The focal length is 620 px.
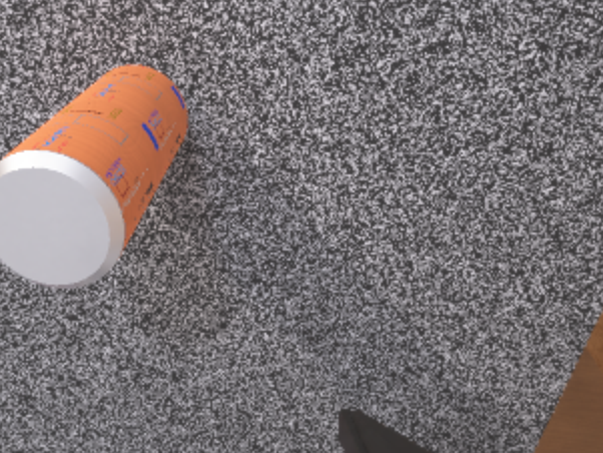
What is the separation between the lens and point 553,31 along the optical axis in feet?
0.999

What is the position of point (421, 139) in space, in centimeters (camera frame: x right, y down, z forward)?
(5.8, -4.4, 32.8)

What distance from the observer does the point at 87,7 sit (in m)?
0.296

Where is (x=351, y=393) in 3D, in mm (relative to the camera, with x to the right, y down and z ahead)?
(30, 106, 403)

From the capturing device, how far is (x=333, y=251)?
1.171ft

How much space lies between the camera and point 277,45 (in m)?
0.306

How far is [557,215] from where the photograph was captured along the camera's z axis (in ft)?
1.136

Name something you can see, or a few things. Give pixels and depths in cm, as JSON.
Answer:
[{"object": "can", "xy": [83, 179], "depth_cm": 19.4}]

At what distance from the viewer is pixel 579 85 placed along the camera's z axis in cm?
31.6

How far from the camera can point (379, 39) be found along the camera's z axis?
12.01 inches

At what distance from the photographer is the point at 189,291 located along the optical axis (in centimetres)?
37.0
